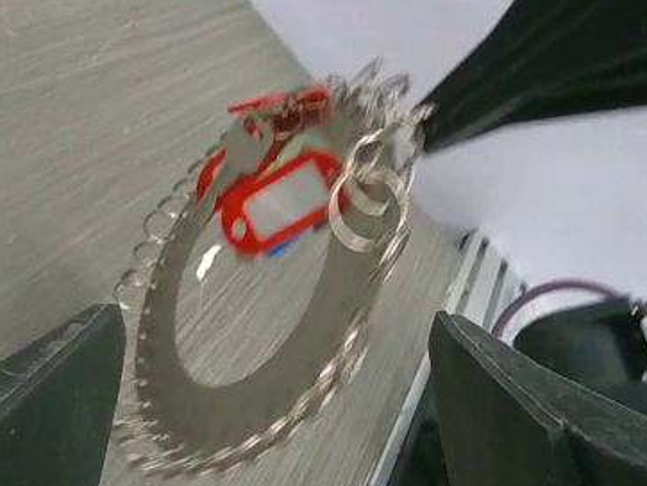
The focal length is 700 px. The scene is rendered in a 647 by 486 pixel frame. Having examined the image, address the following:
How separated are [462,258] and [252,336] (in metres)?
0.31

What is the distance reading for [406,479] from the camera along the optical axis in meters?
0.40

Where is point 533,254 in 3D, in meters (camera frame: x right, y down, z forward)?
(0.205, 0.011, 0.700)

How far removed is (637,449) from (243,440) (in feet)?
0.46

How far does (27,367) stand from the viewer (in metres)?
0.10

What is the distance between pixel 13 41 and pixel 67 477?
33.4 cm

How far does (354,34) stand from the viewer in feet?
2.16

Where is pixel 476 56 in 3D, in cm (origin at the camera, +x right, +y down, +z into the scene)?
(4.2, -5.2, 19.8)

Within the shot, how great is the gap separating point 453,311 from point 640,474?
519mm

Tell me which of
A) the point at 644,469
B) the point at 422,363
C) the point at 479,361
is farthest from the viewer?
the point at 422,363

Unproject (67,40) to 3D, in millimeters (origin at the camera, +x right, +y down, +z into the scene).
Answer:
(-154, -122, 411)

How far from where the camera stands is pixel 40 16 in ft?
1.33

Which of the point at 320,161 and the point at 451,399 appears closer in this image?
the point at 451,399

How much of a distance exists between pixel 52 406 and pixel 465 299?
530 mm

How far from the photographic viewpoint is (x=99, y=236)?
34.6 cm

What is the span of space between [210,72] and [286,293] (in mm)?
185

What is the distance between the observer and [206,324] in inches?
14.46

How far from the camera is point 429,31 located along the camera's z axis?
0.64 metres

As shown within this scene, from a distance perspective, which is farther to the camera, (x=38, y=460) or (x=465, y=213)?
(x=465, y=213)

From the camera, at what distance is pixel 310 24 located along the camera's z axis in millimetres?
668

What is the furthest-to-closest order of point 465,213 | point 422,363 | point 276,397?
point 465,213
point 422,363
point 276,397

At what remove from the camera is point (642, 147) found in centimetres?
62.2
